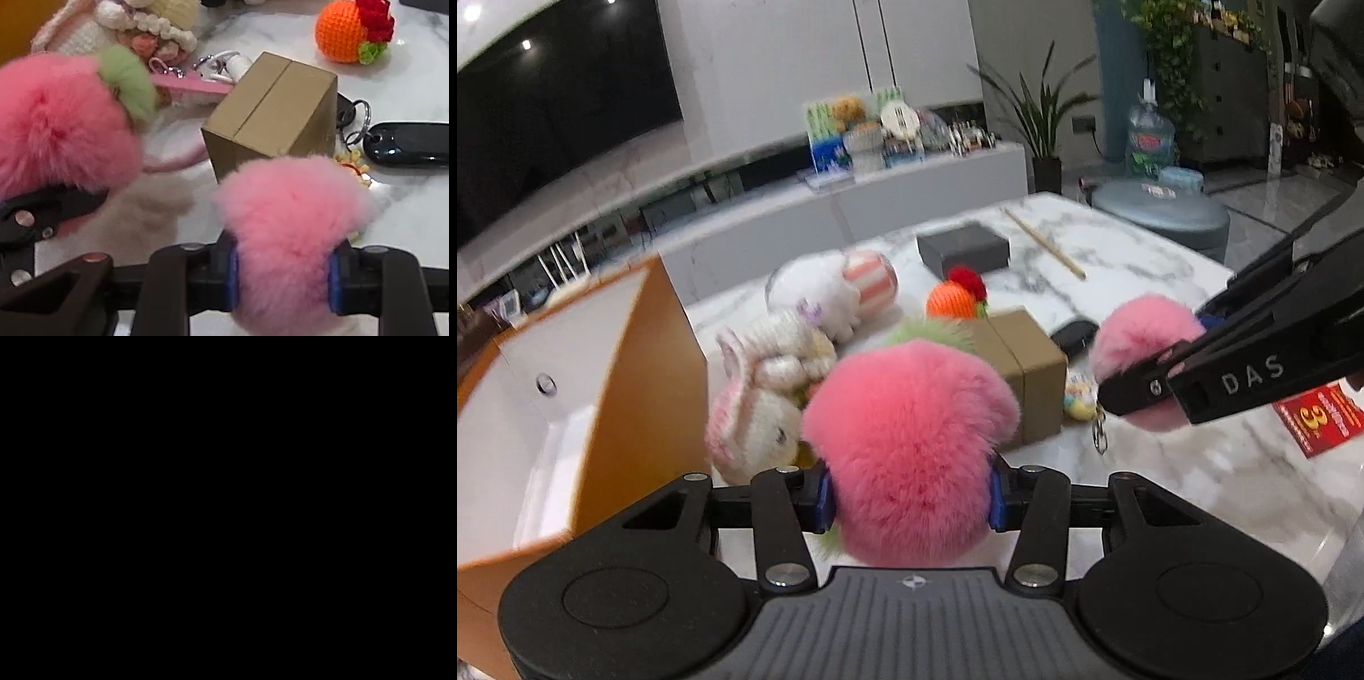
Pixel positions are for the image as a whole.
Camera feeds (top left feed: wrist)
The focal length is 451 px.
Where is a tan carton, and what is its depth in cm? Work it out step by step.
Pixel: (271, 113)
Edges: (204, 123), (337, 96)
Size in pixels = √((337 − 204)² + (123 − 96)²) = 136 px
Actual size ≈ 6.5 cm
Distance = focal length × actual size ÷ size in pixels = 451 × 6.5 ÷ 136 = 21.6 cm
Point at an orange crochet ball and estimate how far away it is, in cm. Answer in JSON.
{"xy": [349, 27], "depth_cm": 27.9}
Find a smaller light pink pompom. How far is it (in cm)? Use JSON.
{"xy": [286, 215], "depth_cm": 11.3}
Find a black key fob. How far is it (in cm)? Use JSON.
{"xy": [419, 142], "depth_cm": 24.4}
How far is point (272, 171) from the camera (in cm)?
12.6
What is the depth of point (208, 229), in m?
0.232
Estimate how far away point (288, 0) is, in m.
0.361
